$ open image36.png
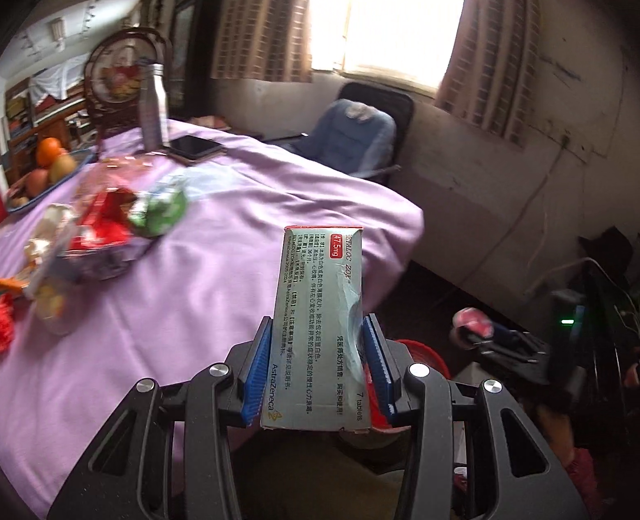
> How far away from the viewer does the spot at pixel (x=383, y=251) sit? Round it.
0.25 m
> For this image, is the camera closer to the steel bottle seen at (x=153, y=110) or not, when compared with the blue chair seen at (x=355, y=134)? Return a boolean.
true
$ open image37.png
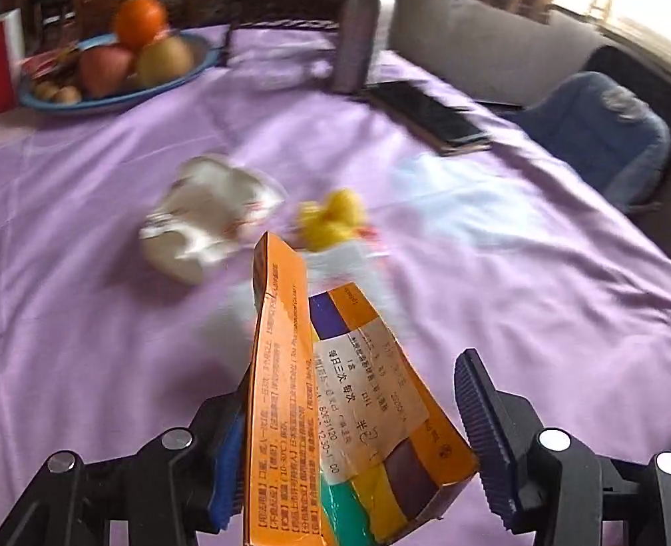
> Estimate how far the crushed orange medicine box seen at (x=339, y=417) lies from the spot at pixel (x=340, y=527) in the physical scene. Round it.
0.03 m
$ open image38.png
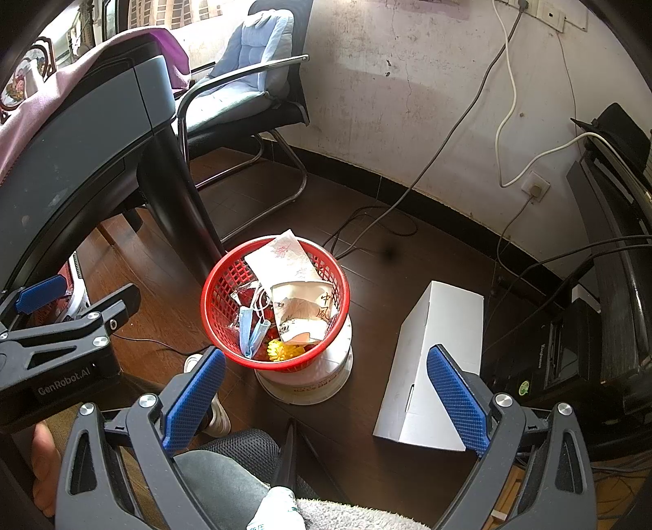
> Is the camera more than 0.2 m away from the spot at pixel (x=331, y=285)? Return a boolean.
true
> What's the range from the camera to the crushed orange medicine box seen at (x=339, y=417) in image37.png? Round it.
0.11 m
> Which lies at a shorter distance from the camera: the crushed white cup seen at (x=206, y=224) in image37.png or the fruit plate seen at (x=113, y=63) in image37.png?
the crushed white cup
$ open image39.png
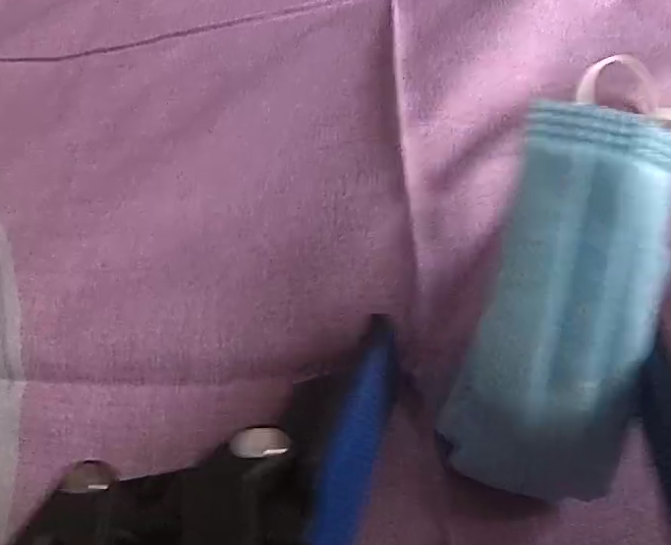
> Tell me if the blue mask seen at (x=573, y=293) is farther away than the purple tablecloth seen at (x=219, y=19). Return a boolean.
false
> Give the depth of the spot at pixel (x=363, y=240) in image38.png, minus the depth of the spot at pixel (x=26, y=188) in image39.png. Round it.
0.74 m
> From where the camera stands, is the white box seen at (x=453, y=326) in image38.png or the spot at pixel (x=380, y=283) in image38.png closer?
the white box seen at (x=453, y=326) in image38.png
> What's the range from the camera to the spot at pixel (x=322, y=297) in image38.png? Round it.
0.33 m
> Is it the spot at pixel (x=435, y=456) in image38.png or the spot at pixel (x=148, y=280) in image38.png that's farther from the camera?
the spot at pixel (x=148, y=280) in image38.png
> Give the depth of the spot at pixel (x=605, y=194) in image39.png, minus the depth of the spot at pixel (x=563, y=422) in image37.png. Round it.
-0.12 m
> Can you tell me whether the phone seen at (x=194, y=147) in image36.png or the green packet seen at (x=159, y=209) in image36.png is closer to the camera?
the green packet
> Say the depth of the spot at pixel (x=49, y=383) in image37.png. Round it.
0.20 m
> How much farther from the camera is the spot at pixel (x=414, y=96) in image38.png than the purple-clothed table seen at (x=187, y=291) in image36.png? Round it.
0.43 m
